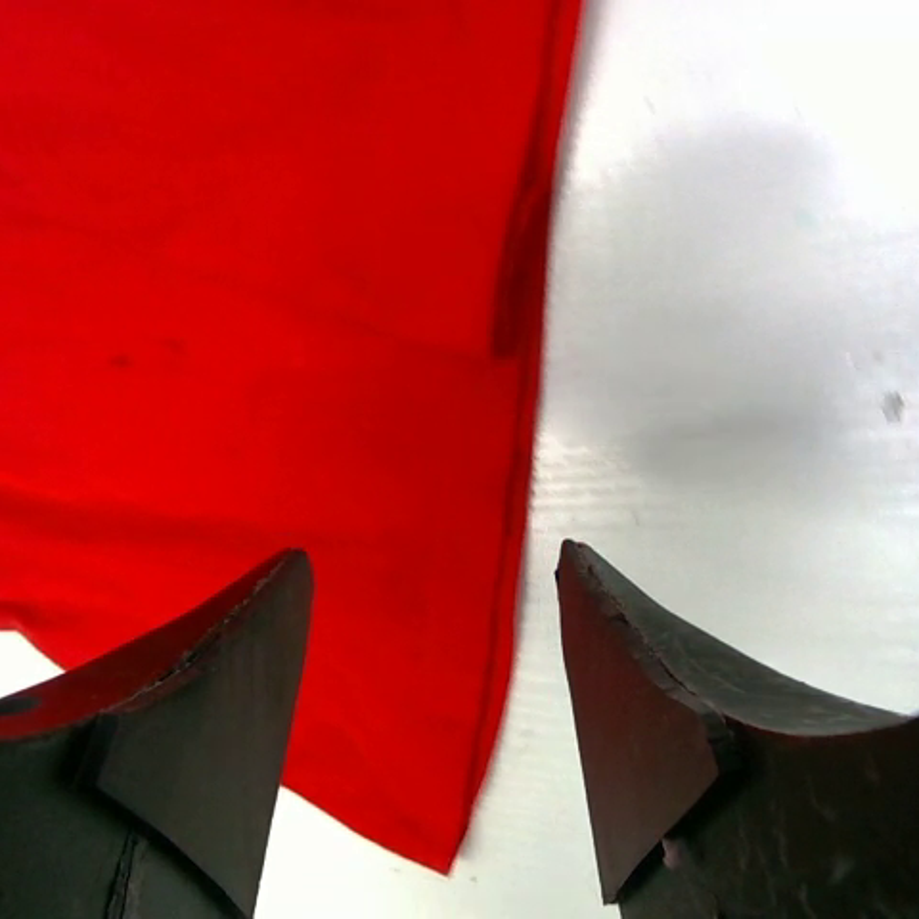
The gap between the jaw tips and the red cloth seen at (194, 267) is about 116 millimetres.
